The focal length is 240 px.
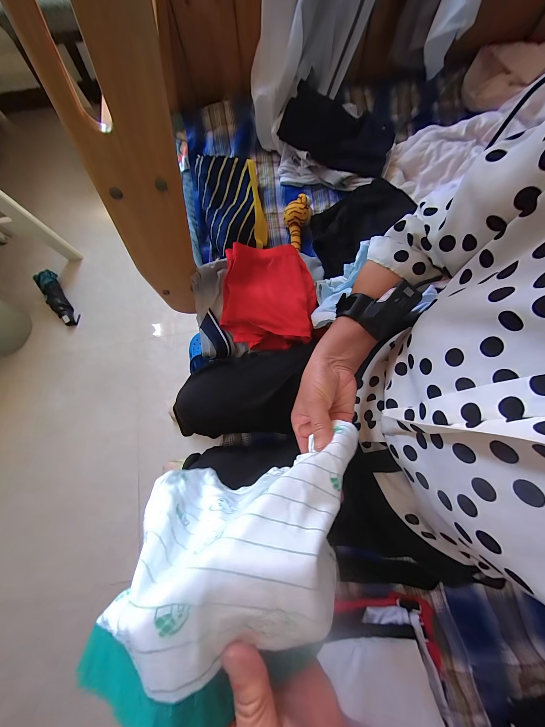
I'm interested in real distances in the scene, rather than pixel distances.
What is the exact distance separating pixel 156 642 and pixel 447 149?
2.937ft

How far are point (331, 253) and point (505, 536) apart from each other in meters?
0.554

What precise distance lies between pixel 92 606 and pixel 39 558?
245mm

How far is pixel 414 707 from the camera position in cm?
33.2

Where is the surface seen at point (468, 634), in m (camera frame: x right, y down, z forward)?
(0.319, 0.442, 0.399)

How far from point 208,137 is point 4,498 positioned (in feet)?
4.374

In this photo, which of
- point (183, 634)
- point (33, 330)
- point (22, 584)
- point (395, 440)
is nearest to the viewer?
point (183, 634)

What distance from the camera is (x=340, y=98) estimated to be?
0.665 meters

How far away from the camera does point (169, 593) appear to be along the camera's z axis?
0.430 feet

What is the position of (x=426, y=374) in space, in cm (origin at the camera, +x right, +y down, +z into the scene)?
(14.3, 1.0, 22.6)

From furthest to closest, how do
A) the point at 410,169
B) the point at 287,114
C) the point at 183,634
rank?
the point at 410,169 → the point at 287,114 → the point at 183,634

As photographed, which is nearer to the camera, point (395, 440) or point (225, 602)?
point (225, 602)

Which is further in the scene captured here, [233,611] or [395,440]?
[395,440]

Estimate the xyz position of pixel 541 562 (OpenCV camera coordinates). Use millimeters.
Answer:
(169, 125, 154)

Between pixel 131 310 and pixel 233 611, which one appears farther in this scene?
pixel 131 310

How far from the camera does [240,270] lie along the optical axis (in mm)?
497

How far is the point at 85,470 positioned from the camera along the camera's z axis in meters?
0.842

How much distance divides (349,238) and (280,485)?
0.561 m

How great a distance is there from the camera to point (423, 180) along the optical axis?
589mm

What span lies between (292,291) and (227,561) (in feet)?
1.431

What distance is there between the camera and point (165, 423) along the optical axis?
0.899 meters

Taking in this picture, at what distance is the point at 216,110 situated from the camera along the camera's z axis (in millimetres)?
655

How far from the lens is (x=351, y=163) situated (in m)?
0.597
